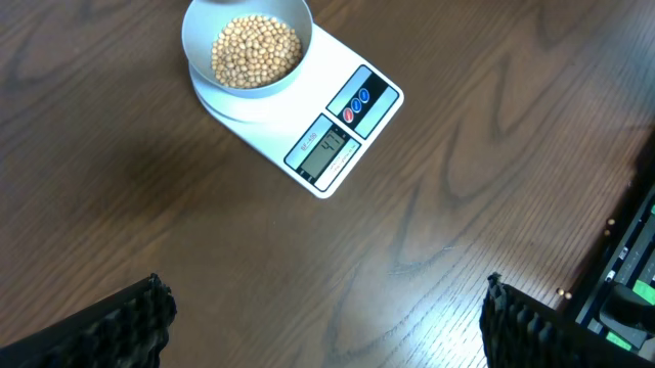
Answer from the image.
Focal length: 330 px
The lateral shift required before the jaws line up with the bowl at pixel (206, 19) is 12.1 cm to the left.
From the fingertips, the distance to the white scale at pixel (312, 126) comes to 27.6 cm.
Only counting the approach direction, the bowl is forward of the fingertip plane by 28.8 cm.
Seen from the wrist camera, the bowl sits off the gripper axis vertically, at 7.4 cm up.
